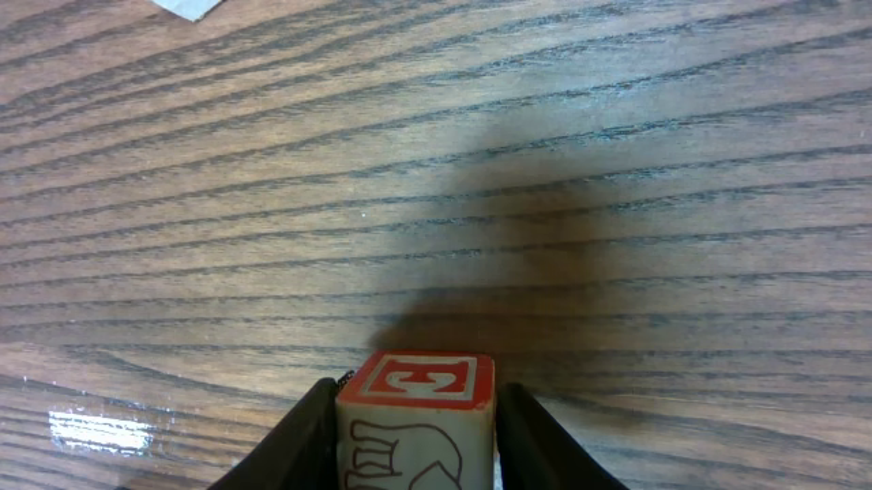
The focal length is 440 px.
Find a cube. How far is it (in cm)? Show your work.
Pixel: (416, 399)
Edge pixels: (337, 420), (492, 420)
Span in the image = 492 - 337 = 155 px
Actual span ~ 2.8 cm
Distance from the camera = focal length * actual span / span in the image = 440 * 2.8 / 155 = 7.9 cm
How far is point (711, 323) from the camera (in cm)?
9.5
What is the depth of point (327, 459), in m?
0.079
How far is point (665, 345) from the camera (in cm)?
9.7
